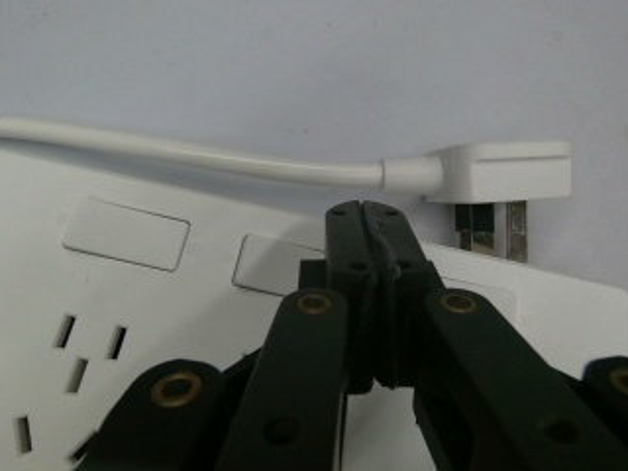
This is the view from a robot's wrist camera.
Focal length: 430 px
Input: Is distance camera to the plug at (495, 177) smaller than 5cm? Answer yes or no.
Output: no
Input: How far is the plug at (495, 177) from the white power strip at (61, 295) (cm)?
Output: 11.6cm
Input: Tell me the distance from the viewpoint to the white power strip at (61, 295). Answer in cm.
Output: 10.8cm
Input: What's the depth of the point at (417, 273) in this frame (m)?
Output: 0.078m
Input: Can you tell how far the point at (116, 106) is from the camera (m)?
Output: 0.151m
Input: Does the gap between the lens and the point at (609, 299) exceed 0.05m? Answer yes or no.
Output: yes
